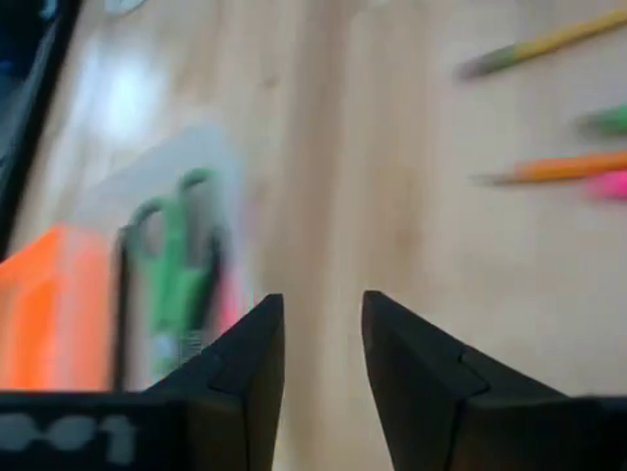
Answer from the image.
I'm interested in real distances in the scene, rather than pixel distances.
Q: distance between pixel (176,94) and pixel (369,88)? Round it. Answer: 16 centimeters.
Which object has the greater depth, pixel (421,331) or pixel (427,98)? Answer: Pixel (427,98).
Tell me the distance between the camera and pixel (176,94). Round it. Answer: 32 centimeters.
What's the z-distance of pixel (422,411) from the camera? Round it. Answer: 7 centimeters.
Say which is nearer to the lens: pixel (469,138) or pixel (191,52). Answer: Pixel (469,138).
Could you check if pixel (369,88) is closer to the camera than 10 centimeters? Answer: No.
